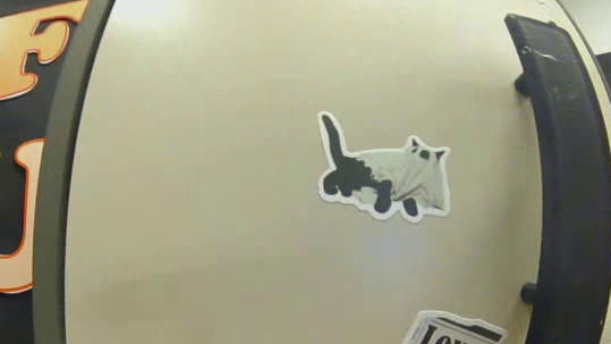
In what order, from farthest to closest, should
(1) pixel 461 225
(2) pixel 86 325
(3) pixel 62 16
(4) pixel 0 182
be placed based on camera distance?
(3) pixel 62 16, (4) pixel 0 182, (1) pixel 461 225, (2) pixel 86 325

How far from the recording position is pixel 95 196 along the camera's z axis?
14.5 centimetres

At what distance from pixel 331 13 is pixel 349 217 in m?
0.13

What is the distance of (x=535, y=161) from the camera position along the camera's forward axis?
7.25 inches

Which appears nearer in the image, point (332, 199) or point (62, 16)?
point (332, 199)

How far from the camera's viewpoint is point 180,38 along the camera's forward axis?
17.1cm

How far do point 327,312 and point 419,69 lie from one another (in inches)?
5.86

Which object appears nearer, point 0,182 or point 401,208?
point 401,208

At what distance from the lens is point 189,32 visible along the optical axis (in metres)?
0.17

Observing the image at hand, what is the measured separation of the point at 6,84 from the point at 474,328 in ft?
2.87

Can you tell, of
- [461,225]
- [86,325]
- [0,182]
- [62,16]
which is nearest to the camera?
[86,325]

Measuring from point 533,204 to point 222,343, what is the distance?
18.5 centimetres

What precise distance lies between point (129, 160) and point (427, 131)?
14.2 cm

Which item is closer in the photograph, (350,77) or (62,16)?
(350,77)

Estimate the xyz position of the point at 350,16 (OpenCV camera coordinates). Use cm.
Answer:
(2.9, -10.2, 18.9)

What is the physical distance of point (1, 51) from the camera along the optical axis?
58.5 centimetres

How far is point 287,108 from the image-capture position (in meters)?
0.17

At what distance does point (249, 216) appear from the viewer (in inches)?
6.01

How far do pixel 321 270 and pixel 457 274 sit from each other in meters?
0.07

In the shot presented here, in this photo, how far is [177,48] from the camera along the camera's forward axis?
169mm

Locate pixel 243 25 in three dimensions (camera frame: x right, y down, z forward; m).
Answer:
(-0.028, -0.090, 0.178)

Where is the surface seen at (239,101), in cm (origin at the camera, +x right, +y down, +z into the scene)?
(-2.9, -3.8, 16.5)

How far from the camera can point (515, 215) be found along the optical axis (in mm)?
174
